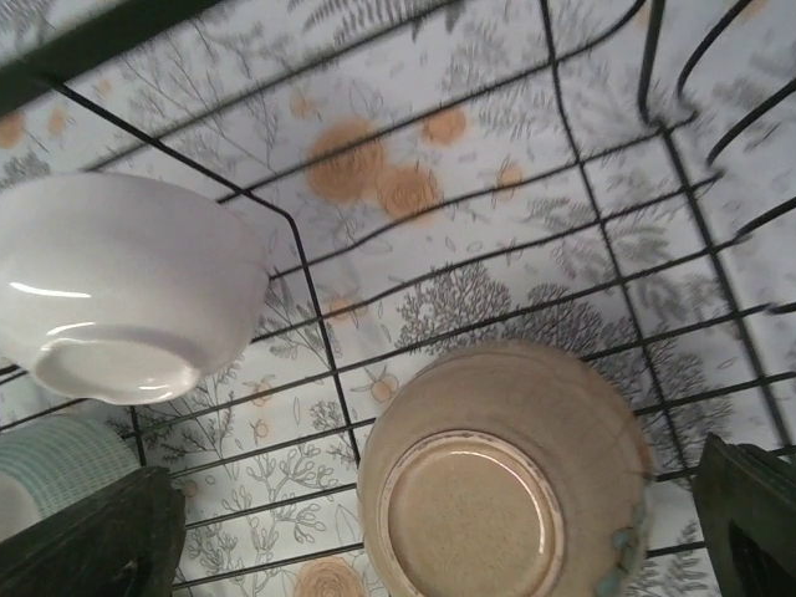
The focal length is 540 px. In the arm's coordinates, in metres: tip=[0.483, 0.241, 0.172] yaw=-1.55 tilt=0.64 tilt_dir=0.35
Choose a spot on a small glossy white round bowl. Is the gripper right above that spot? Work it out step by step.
Small glossy white round bowl: at (122, 264)
Spot straight below the gripper: (494, 449)
Gap right in the image ≈ -0.122 m
Gap up in the image ≈ 0.061 m
Image right, in the arm's axes = (cos(yaw), sin(yaw)) = (cos(-1.55), sin(-1.55)) = (0.021, -1.000)
Image up, in the arm's axes = (-sin(yaw), cos(yaw)) = (1.000, 0.021)
Move = gap right × image right + gap up × image up = -0.122 × (0.021, -1.000) + 0.061 × (1.000, 0.021) = (0.058, 0.123) m
New position = tip + move = (0.483, 0.241) + (0.058, 0.123) = (0.541, 0.364) m
Length of the move = √(0.058² + 0.123²) = 0.136 m
Lined up (within 0.02 m)? 0.136 ≥ 0.02, so no
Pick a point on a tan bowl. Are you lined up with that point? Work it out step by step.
Tan bowl: at (506, 469)
Spot straight below the gripper: (494, 449)
Gap right in the image ≈ 0.003 m
Gap up in the image ≈ -0.005 m
Image right, in the arm's axes = (cos(yaw), sin(yaw)) = (cos(-1.55), sin(-1.55)) = (0.021, -1.000)
Image up, in the arm's axes = (-sin(yaw), cos(yaw)) = (1.000, 0.021)
Move = gap right × image right + gap up × image up = 0.003 × (0.021, -1.000) + (-0.005) × (1.000, 0.021) = (-0.005, -0.003) m
New position = tip + move = (0.483, 0.241) + (-0.005, -0.003) = (0.478, 0.238) m
Length of the move = √((-0.005)² + (-0.003)²) = 0.006 m
Lined up (within 0.02 m)? 0.006 < 0.02, so yes
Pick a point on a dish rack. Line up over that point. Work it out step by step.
Dish rack: at (107, 36)
Spot straight below the gripper: (494, 449)
Gap right in the image ≈ -0.088 m
Gap up in the image ≈ 0.109 m
Image right, in the arm's axes = (cos(yaw), sin(yaw)) = (cos(-1.55), sin(-1.55)) = (0.021, -1.000)
Image up, in the arm's axes = (-sin(yaw), cos(yaw)) = (1.000, 0.021)
Move = gap right × image right + gap up × image up = -0.088 × (0.021, -1.000) + 0.109 × (1.000, 0.021) = (0.107, 0.090) m
New position = tip + move = (0.483, 0.241) + (0.107, 0.090) = (0.590, 0.331) m
Length of the move = √(0.107² + 0.090²) = 0.140 m
Already lined up (within 0.02 m)? 0.140 ≥ 0.02, so no
